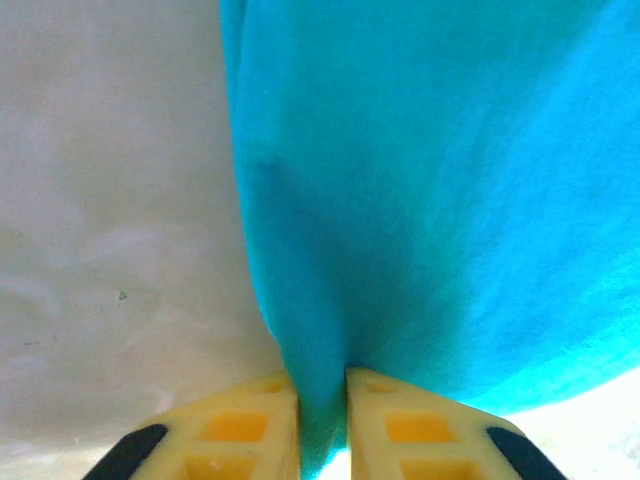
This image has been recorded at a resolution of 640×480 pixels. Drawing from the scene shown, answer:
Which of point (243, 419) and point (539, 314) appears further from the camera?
point (539, 314)

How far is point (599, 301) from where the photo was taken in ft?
0.410

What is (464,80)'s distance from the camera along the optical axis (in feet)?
0.263

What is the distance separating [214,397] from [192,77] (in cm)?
5.7

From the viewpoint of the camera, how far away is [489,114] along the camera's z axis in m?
0.085

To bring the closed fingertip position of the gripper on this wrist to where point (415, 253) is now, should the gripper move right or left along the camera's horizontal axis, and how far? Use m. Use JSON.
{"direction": "right", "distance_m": 0.022}

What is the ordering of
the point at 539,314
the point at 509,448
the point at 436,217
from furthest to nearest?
the point at 539,314
the point at 436,217
the point at 509,448

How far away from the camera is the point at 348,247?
0.089 metres

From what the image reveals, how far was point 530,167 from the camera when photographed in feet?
0.321

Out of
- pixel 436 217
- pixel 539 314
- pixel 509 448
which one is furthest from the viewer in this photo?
pixel 539 314

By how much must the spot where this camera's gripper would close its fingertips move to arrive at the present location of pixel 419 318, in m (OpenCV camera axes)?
(0.025, -0.009, 0.008)

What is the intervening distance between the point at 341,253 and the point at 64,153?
5.5 centimetres

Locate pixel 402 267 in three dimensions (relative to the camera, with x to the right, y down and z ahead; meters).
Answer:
(0.020, 0.007, 0.096)

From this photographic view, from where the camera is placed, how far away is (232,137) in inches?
2.73

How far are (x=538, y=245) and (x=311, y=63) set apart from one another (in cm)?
8.3

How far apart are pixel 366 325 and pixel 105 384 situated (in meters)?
0.058

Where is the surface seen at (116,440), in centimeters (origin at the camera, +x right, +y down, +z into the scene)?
(-4.4, 4.3, 8.4)

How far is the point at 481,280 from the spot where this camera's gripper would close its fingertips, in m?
0.048

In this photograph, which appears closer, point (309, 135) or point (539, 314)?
point (309, 135)

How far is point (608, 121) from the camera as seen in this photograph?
3.98 inches

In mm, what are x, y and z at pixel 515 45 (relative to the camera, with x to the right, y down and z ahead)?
(40, -40, 80)

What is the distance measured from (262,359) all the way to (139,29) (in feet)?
0.228

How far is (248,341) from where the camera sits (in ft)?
0.288

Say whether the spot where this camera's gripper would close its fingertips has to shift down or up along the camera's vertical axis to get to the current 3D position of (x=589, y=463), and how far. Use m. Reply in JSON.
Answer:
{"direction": "down", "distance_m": 0.086}

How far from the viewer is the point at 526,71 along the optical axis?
0.084 metres

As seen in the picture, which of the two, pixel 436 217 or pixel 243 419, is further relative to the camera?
pixel 436 217

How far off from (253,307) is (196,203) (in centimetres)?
2.6
